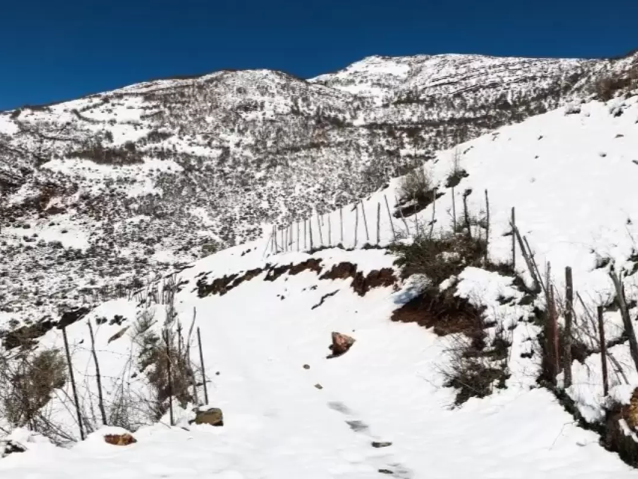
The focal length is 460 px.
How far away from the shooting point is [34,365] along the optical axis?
798cm

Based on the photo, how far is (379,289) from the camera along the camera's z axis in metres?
16.0

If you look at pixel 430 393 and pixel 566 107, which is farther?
pixel 566 107

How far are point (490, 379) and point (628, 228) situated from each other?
6.79 meters

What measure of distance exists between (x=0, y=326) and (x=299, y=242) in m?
19.8

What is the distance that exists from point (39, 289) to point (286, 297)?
81.0ft

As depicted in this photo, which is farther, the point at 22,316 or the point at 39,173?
the point at 39,173

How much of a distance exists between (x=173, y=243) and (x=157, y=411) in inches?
1625

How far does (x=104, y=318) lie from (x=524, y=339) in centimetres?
2534

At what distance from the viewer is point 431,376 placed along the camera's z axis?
979 cm

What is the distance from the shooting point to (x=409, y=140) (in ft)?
234

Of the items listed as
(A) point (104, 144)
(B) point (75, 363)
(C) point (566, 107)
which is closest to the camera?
(B) point (75, 363)

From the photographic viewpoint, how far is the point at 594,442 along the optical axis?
5.74 meters

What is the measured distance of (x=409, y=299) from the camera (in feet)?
45.7

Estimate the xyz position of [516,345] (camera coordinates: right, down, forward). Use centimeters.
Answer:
(389, 209, 896)

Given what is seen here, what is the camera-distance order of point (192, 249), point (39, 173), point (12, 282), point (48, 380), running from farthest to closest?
point (39, 173) > point (192, 249) > point (12, 282) > point (48, 380)

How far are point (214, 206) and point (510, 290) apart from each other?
159 ft

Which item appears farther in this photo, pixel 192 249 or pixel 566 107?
pixel 192 249

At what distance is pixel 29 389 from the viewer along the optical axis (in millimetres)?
7298

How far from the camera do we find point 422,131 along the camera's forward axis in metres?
74.3

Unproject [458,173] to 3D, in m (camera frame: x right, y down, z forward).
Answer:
(6.99, -3.30, 22.78)

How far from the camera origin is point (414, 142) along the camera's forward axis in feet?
228

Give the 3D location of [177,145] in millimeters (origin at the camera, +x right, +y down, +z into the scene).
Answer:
(-23177, -15502, 75930)
